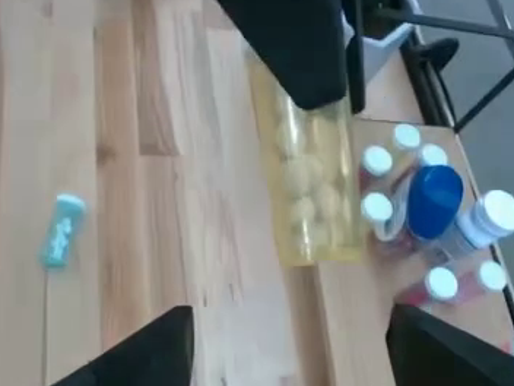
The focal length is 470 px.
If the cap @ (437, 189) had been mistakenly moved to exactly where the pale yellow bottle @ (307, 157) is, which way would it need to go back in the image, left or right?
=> right
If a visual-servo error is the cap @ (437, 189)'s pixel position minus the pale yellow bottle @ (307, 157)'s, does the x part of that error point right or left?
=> right
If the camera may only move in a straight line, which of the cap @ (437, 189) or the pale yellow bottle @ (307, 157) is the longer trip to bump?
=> the cap
